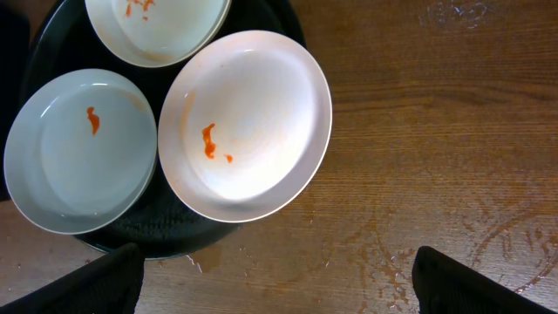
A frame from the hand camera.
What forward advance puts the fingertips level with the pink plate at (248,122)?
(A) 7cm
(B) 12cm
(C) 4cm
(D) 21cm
D

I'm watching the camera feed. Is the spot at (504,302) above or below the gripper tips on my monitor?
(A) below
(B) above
A

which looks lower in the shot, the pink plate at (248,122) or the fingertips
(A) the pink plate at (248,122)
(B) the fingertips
B

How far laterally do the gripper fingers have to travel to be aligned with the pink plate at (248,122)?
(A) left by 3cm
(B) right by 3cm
A

